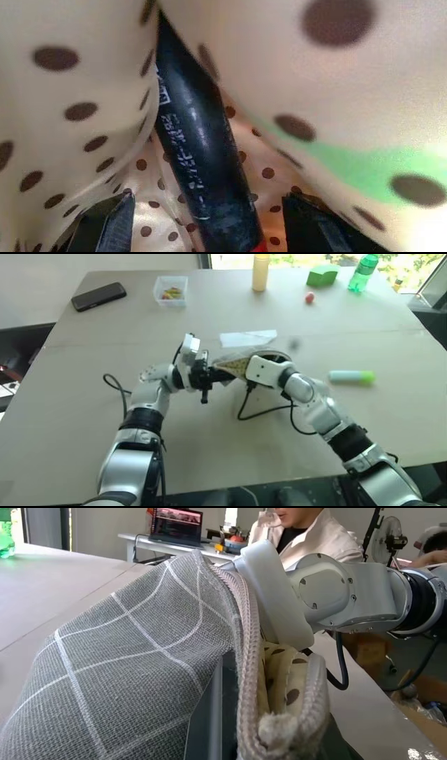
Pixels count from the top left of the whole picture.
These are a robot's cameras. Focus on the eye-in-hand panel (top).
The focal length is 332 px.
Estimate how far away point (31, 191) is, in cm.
6.4
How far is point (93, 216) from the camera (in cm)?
8.2
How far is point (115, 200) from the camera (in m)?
0.09
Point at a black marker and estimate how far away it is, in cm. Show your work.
Position in the image: (200, 170)
Edges: (177, 179), (239, 160)
Apparent size = sqrt((239 - 177)^2 + (179 - 160)^2) = 65 px
Actual size: about 2.0 cm
Distance = focal length * actual size / apparent size = 332 * 2.0 / 65 = 10.2 cm
